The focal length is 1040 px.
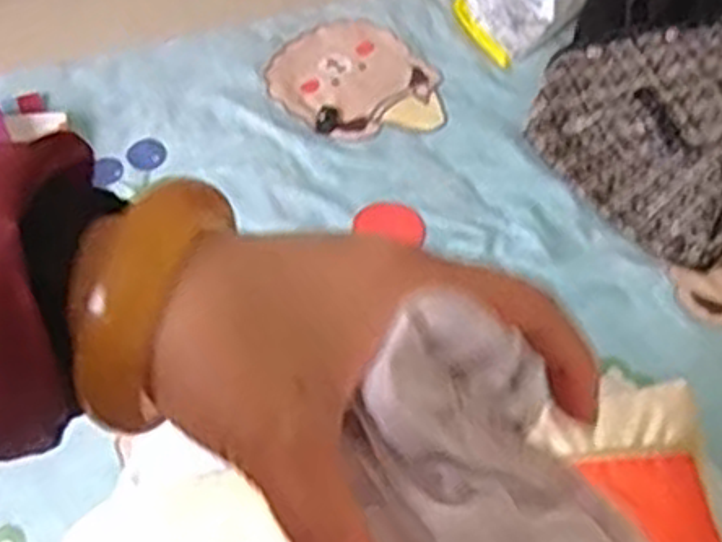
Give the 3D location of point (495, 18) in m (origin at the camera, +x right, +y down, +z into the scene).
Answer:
(0.172, -0.323, 1.323)

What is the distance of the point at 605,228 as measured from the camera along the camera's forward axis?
1167mm

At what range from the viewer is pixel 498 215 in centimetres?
115.4

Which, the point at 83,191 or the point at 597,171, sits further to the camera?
the point at 597,171

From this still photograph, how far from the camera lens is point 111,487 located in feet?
3.00

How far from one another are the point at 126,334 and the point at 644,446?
49.3cm

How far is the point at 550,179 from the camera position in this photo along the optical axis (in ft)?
3.92

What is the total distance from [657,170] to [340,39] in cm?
42.0

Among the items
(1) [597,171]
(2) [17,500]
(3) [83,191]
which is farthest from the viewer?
(1) [597,171]

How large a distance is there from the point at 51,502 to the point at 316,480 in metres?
0.72

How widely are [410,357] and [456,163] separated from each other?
0.96 m

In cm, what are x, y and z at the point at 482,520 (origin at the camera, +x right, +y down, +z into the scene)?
(3.1, 6.3, 26.7)

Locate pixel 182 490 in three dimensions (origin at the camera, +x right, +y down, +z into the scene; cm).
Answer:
(-14.0, 17.2, 81.6)

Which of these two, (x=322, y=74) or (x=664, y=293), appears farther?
(x=322, y=74)

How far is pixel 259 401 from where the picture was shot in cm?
25.8

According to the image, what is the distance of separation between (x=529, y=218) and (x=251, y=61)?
381 mm

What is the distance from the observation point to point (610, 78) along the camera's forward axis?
1.25m

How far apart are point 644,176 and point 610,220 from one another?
7.4cm

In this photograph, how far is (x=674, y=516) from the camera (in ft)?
2.21

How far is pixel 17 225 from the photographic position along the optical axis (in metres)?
0.26

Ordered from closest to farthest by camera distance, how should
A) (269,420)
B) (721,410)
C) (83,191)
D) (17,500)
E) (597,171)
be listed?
(269,420) → (83,191) → (17,500) → (721,410) → (597,171)

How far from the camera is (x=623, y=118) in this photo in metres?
1.23

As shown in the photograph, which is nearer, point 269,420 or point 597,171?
point 269,420
